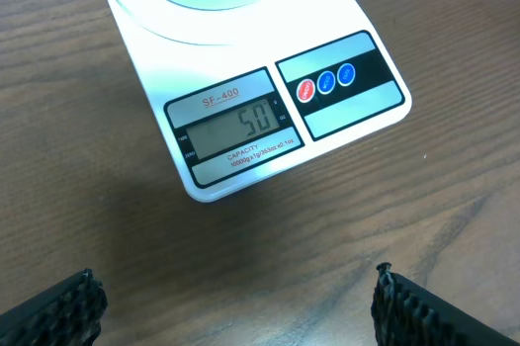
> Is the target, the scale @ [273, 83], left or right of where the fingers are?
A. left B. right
B
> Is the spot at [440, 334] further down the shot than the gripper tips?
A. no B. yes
B
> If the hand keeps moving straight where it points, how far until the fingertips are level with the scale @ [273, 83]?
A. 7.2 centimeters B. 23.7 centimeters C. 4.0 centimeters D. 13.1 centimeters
D
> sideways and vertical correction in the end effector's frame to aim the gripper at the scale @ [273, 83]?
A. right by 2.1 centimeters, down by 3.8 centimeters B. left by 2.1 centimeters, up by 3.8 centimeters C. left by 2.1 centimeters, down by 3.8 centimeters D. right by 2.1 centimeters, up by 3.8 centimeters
D
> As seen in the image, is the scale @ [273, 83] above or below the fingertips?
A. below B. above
B
